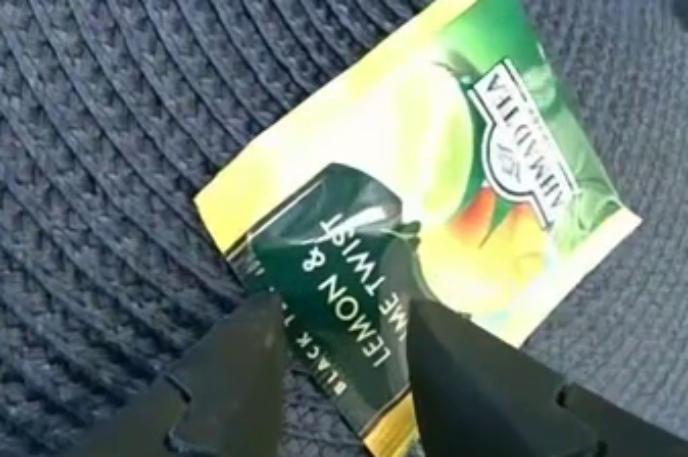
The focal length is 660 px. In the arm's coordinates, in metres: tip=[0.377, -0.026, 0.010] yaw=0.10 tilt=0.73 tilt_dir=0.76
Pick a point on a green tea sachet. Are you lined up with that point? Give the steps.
Green tea sachet: pixel (421, 205)
Where the gripper would land if it went straight down: (348, 325)
Offset right in the picture ≈ 0.011 m
Offset up in the picture ≈ 0.020 m
Picture right, in the arm's axes = (cos(yaw), sin(yaw)) = (cos(0.10), sin(0.10)) = (0.995, 0.100)
Picture up, in the arm's axes = (-sin(yaw), cos(yaw)) = (-0.100, 0.995)
Move = offset right × picture right + offset up × picture up = 0.011 × (0.995, 0.100) + 0.020 × (-0.100, 0.995) = (0.009, 0.021) m
Goal = tip + move = (0.377, -0.026) + (0.009, 0.021) = (0.386, -0.005) m
Distance to move = √(0.009² + 0.021²) = 0.023 m
Lined up (within 0.02 m)? 0.023 ≥ 0.02, so no
